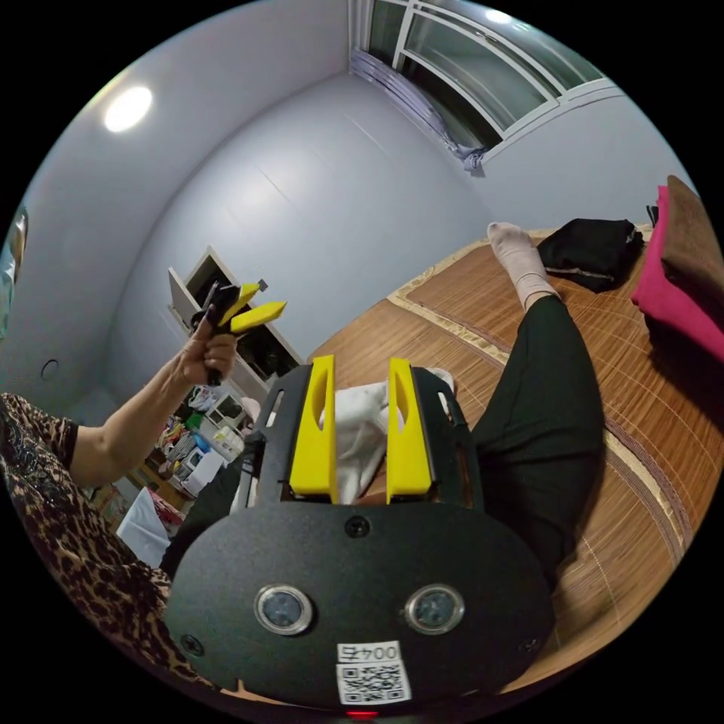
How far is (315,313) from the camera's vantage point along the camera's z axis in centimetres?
222.6

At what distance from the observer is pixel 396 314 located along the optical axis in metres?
1.08

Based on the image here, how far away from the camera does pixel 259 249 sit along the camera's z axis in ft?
6.37

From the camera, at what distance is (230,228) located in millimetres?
1814

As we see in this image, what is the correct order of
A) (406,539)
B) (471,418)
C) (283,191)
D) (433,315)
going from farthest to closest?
(283,191) > (433,315) > (471,418) > (406,539)

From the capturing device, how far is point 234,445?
2.15 meters

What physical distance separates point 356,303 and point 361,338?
117.8cm

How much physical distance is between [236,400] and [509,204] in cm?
378.2

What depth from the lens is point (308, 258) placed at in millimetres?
1996

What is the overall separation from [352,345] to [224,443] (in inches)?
83.94

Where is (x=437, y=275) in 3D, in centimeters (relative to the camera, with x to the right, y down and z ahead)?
(46.1, -58.4, 120.6)

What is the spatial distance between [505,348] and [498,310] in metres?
0.18

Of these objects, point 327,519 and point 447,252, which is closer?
point 327,519

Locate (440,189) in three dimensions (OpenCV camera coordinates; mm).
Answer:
(792, -1867, 1656)

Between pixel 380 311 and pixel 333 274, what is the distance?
40.94 inches

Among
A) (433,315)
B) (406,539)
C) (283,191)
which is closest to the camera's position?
(406,539)

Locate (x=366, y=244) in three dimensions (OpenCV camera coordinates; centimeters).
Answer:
(2.2, -126.1, 193.8)

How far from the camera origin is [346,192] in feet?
5.61

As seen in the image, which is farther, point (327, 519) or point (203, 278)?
point (203, 278)

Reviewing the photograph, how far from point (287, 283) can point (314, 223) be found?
0.70m

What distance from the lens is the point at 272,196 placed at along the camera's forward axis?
1.70 metres

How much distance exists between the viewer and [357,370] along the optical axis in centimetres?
81.9
